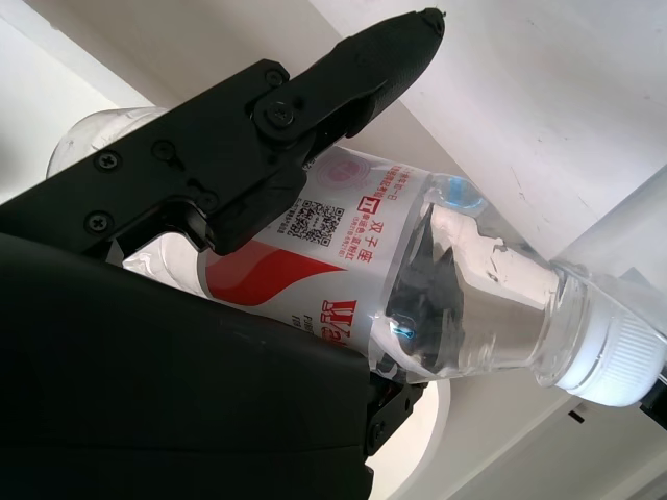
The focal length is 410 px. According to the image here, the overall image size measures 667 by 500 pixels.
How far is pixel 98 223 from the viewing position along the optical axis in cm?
6.8

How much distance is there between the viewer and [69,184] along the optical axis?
0.221 ft

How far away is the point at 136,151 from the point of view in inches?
2.85

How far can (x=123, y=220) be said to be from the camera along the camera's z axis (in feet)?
0.227

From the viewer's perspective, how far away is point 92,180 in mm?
69

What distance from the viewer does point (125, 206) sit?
7.0 centimetres
